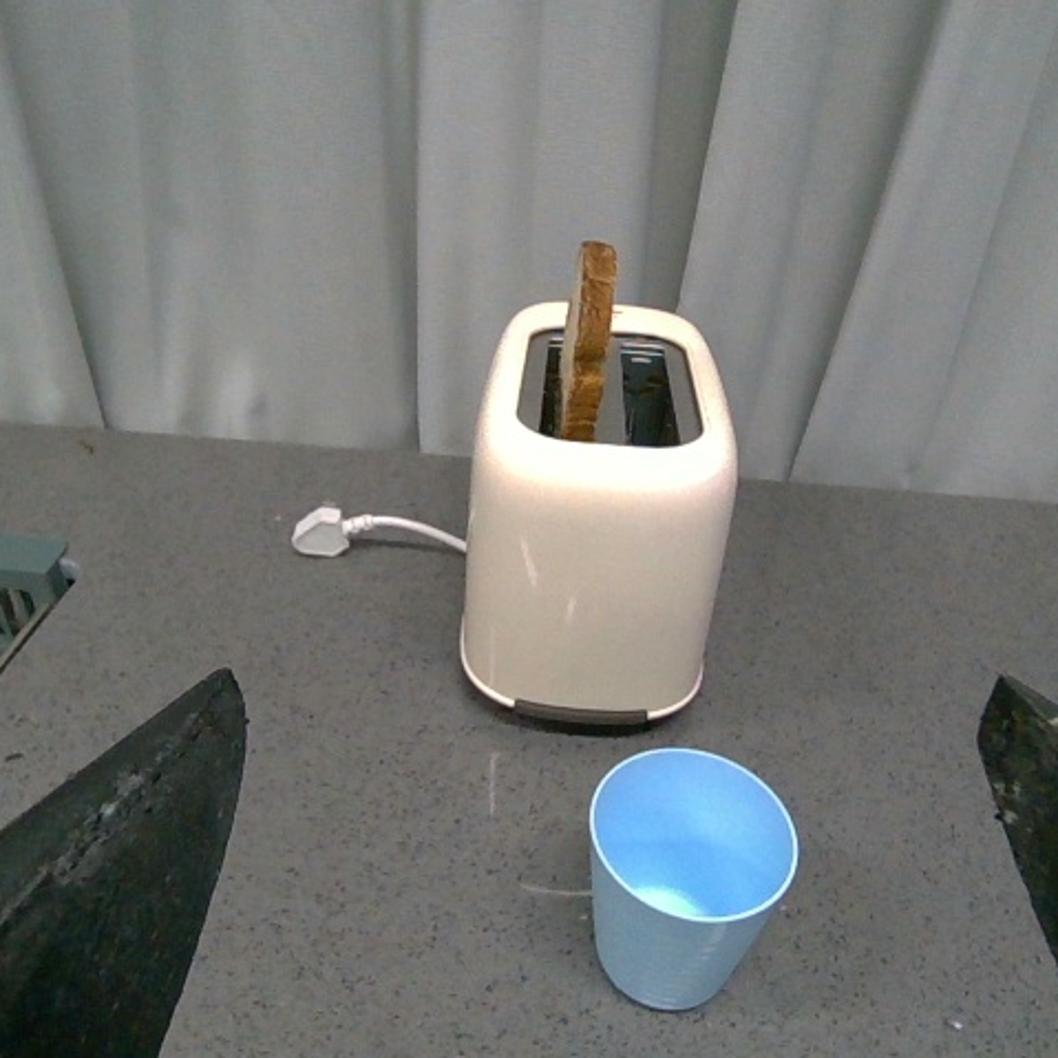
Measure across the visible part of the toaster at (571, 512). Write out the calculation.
True span ≈ 12.2 cm
Endpoints: (469, 505), (726, 524)
Span in pixels = √((726 − 469)² + (524 − 505)²) = 258 px
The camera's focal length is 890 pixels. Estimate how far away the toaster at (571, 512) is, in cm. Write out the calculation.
Distance from the camera = focal length × true span / span in pixels = 890 × 12.2 / 258 = 42.1 cm
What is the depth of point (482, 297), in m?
0.651
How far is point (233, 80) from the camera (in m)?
0.585
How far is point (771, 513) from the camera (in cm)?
68.3
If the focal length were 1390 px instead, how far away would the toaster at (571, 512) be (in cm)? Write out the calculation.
Distance from the camera = focal length × true span / span in pixels = 1390 × 12.2 / 258 = 65.7 cm
